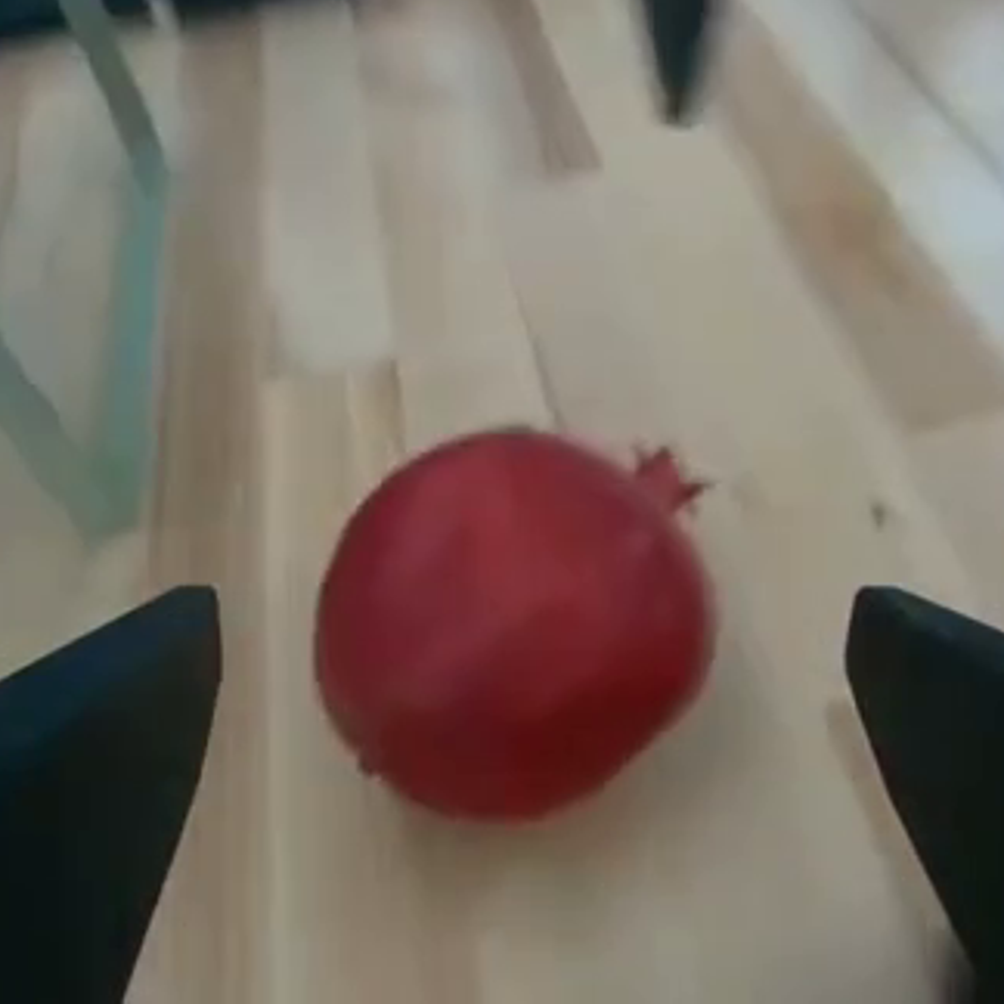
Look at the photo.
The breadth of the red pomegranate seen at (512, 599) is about 7.8 centimeters.
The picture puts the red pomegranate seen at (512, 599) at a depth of 18.0 centimeters.
